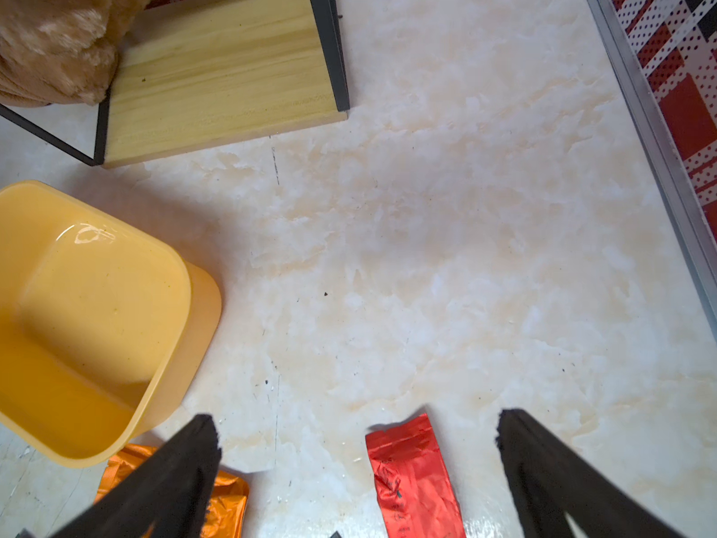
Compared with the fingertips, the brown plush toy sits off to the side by 309 millimeters to the left.
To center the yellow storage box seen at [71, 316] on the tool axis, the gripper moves 299 millimeters to the left and 97 millimeters down.
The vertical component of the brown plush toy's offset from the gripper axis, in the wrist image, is 131 millimeters up.
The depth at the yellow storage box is 316 millimeters.
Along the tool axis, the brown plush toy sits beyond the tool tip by 275 millimeters.
